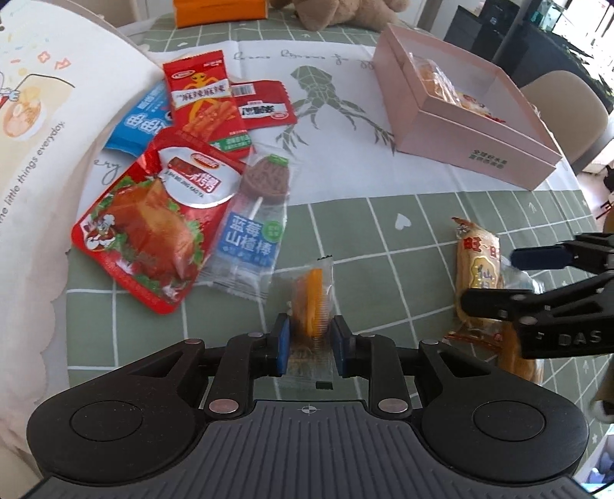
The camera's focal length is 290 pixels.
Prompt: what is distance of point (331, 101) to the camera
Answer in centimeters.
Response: 26.5

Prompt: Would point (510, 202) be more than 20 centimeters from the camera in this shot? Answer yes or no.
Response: yes

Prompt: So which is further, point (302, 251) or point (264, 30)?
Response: point (264, 30)

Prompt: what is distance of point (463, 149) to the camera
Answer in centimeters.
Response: 23.0

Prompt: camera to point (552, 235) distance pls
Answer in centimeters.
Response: 24.2

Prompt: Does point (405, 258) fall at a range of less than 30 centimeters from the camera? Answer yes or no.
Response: yes

